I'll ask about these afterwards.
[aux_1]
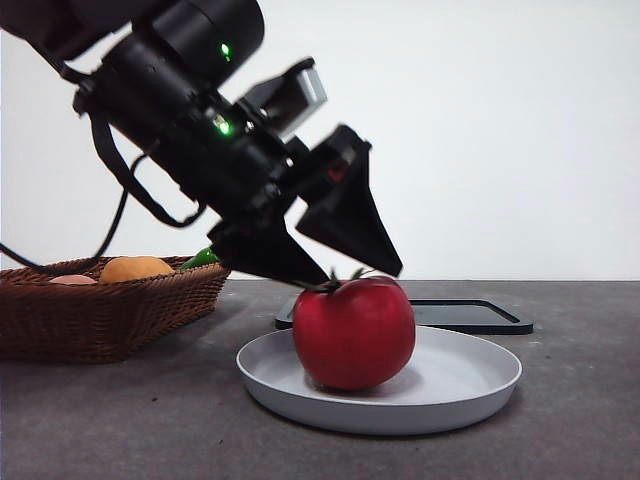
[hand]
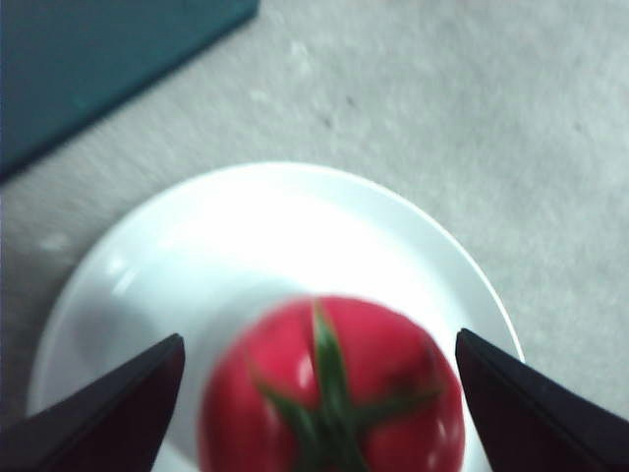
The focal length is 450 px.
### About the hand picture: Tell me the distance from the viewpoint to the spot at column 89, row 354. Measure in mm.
162

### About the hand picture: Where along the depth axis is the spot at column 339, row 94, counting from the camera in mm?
265

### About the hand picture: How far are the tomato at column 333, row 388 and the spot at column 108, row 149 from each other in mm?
158

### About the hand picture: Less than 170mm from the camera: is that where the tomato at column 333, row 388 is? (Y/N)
Y

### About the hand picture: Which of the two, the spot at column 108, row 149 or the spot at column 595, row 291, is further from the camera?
spot at column 595, row 291

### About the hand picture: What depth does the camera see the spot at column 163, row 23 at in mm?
249

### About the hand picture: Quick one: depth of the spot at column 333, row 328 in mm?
133

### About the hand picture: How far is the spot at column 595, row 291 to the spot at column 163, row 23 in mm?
282

